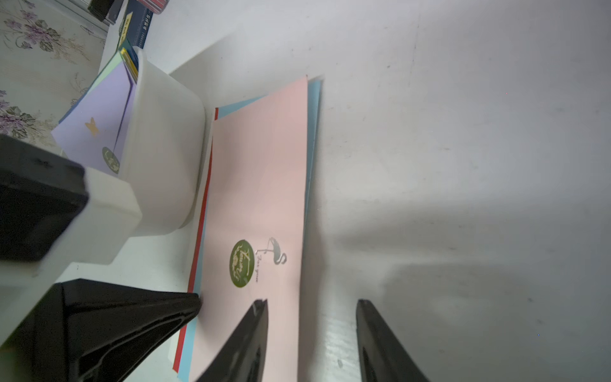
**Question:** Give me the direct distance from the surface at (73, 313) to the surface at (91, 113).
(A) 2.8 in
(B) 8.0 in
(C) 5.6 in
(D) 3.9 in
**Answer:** (B)

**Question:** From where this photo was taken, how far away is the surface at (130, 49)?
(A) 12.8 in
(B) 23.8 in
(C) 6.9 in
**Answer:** (C)

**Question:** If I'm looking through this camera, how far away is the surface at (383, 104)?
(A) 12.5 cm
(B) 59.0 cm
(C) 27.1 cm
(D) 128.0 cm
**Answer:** (A)

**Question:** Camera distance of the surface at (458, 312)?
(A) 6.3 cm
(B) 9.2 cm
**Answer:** (B)

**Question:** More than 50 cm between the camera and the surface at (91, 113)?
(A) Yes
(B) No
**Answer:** (B)

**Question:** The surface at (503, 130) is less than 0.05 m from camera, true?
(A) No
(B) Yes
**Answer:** (A)

